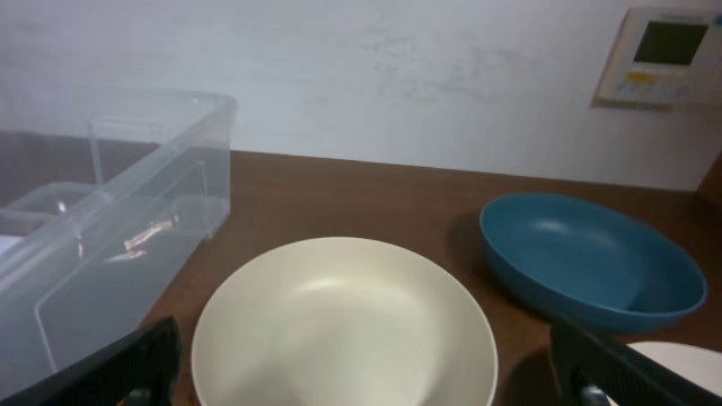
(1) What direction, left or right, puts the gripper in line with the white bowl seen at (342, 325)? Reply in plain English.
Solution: With the gripper as reference, the white bowl seen at (342, 325) sits to the left.
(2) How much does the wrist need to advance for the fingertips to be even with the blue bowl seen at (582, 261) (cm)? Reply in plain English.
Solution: The fingertips would come level with the blue bowl seen at (582, 261) after a forward move of 28.1 cm.
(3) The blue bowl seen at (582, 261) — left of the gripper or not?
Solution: no
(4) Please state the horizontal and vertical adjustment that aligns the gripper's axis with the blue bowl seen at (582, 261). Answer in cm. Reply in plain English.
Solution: To line the gripper up with the blue bowl seen at (582, 261) in its own frame, it should move 25.6 cm right and 16.4 cm down.
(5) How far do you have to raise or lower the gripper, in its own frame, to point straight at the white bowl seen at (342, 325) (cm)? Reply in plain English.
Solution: In the tool frame, the vertical correction needed to align with the white bowl seen at (342, 325) is 15.4 cm down.
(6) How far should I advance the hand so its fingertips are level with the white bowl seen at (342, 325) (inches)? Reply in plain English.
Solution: The gripper's remaining advance to be level with the white bowl seen at (342, 325) is 6.6 in.
